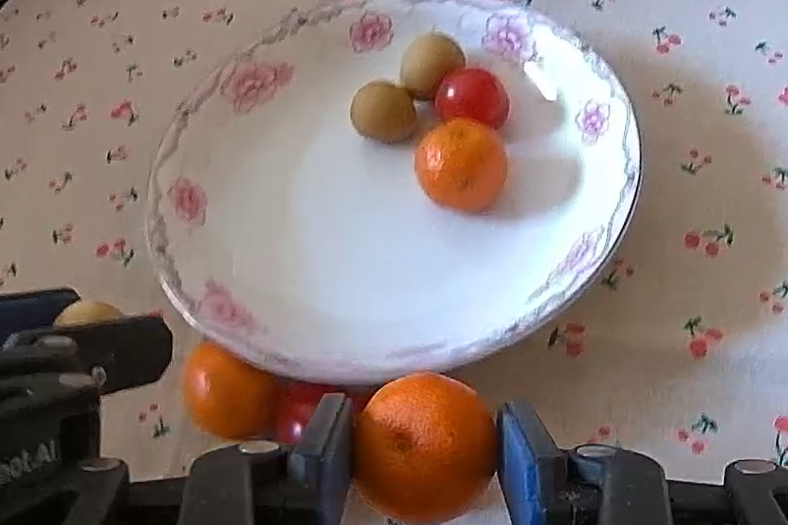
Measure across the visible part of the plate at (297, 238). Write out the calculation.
Physical size ≈ 18.0 cm
Edge pixels: (148, 230), (638, 139)
Size in pixels = √((638 − 148)² + (230 − 139)²) = 498 px
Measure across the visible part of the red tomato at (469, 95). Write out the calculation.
Physical size ≈ 2.8 cm
Edge pixels: (438, 89), (509, 103)
Size in pixels = √((509 − 438)² + (103 − 89)²) = 72 px
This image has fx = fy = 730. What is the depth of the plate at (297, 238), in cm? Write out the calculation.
Depth = focal length × physical size ÷ size in pixels = 730 × 18.0 ÷ 498 = 26.4 cm
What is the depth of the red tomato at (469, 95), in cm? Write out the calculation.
Depth = focal length × physical size ÷ size in pixels = 730 × 2.8 ÷ 72 = 28.4 cm
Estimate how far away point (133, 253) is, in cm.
29.1
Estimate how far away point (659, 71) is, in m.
0.310
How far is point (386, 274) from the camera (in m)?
0.265
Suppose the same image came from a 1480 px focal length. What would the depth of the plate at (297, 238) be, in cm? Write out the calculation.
Depth = focal length × physical size ÷ size in pixels = 1480 × 18.0 ÷ 498 = 53.5 cm
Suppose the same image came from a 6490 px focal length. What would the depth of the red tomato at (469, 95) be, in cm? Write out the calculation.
Depth = focal length × physical size ÷ size in pixels = 6490 × 2.8 ÷ 72 = 252.4 cm
